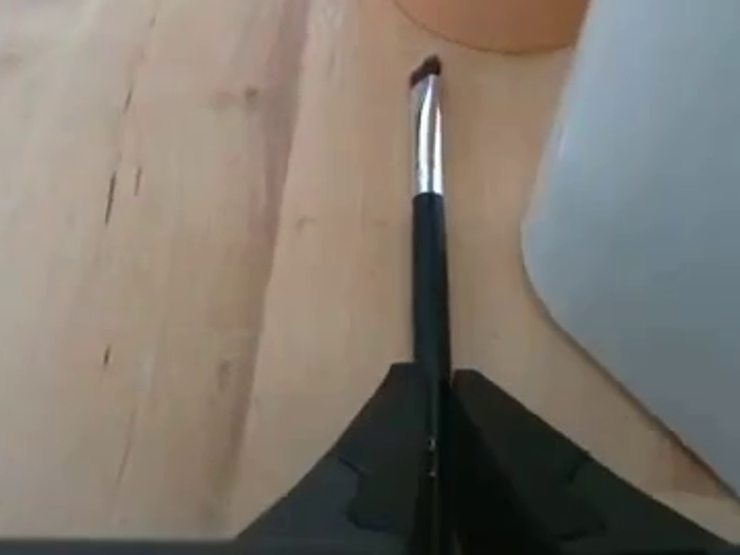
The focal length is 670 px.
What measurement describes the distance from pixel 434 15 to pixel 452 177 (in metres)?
0.034

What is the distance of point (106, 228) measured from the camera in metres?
0.105

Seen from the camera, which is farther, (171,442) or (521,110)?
(521,110)

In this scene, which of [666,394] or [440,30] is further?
[440,30]

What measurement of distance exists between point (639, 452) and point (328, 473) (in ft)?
0.176

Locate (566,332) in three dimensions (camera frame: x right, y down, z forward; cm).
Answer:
(3.1, 0.9, 10.4)

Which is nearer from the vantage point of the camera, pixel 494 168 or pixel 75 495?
pixel 75 495

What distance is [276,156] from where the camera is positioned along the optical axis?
114mm

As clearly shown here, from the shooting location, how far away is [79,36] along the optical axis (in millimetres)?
122

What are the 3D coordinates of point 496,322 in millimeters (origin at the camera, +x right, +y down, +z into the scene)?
(20, 7, 104)

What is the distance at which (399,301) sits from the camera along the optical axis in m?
0.104

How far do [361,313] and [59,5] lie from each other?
0.082 m

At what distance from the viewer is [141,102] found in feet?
0.383

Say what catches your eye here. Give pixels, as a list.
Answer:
- white tub [699, 288]

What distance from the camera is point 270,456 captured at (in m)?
0.092

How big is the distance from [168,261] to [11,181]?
0.096ft

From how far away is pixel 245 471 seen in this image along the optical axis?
3.57 inches

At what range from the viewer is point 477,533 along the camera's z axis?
0.076m
